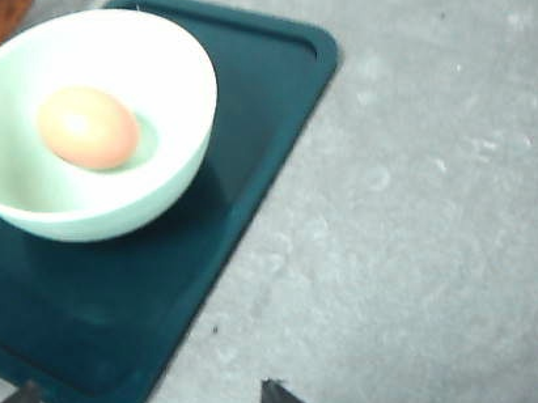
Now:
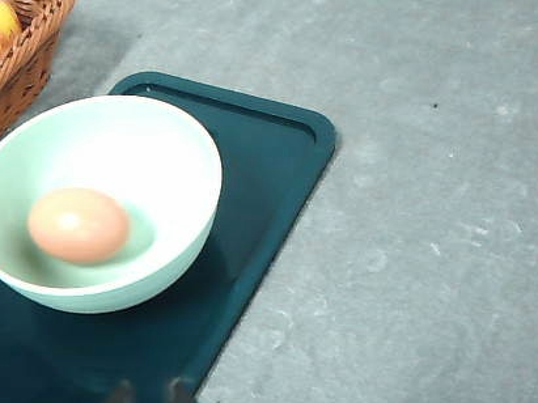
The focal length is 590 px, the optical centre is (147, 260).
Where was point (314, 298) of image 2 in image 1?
[314, 220]
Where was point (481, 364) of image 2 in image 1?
[486, 280]
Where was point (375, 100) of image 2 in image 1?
[378, 11]
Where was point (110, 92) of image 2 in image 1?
[97, 9]
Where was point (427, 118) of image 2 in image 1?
[434, 29]
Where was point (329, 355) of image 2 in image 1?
[329, 277]
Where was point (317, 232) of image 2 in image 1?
[317, 152]
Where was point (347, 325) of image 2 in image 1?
[348, 246]
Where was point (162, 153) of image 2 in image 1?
[154, 72]
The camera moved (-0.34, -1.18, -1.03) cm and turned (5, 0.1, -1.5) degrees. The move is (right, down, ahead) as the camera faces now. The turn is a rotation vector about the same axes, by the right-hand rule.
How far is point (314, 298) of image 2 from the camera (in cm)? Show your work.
Same point in image 1: (314, 220)
Lens distortion: small
With the camera's turn undone = (314, 220) rotated by (-5, -0.1, 1.5) degrees = (313, 276)
Parallax in y = 276 - 298 = -22 px
Pixels from centre = 276 - 260 = 16 px
Depth = (focal length * move down - pixels from centre * move ahead) / parallax = (590 * (-1.18) - 16 * (-1.03)) / (-22) = (-696.2 - (-16.48)) / (-22) = -679.72 / (-22) = 30.9 cm
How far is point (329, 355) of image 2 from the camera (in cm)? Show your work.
Same point in image 1: (329, 277)
Lens distortion: small
With the camera's turn undone = (329, 277) rotated by (-5, -0.1, 1.5) degrees = (328, 334)
Parallax in y = 334 - 355 = -21 px
Pixels from centre = 334 - 260 = 74 px
Depth = (focal length * move down - pixels from centre * move ahead) / parallax = (590 * (-1.18) - 74 * (-1.03)) / (-21) = (-696.2 - (-76.22)) / (-21) = -619.98 / (-21) = 29.5 cm
